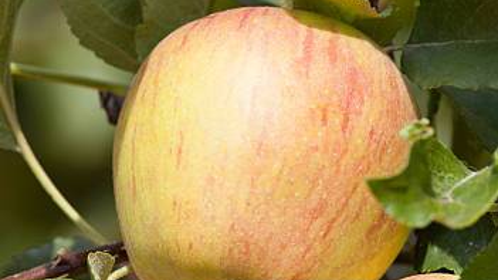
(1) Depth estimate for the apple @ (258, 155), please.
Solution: In camera coordinates, the apple @ (258, 155) has a depth of 47.2 centimeters.
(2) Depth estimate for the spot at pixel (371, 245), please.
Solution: In camera coordinates, the spot at pixel (371, 245) has a depth of 48.2 centimeters.
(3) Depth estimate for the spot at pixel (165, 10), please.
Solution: In camera coordinates, the spot at pixel (165, 10) has a depth of 53.8 centimeters.
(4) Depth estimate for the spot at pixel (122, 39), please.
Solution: In camera coordinates, the spot at pixel (122, 39) has a depth of 56.2 centimeters.
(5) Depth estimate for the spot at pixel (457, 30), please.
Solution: In camera coordinates, the spot at pixel (457, 30) has a depth of 51.0 centimeters.
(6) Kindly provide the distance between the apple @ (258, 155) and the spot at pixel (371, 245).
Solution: The real-world distance between the apple @ (258, 155) and the spot at pixel (371, 245) is approximately 3.3 centimeters.
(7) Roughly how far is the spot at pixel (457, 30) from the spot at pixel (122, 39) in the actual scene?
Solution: Measured point to point, the spot at pixel (457, 30) and the spot at pixel (122, 39) are 9.8 centimeters apart.
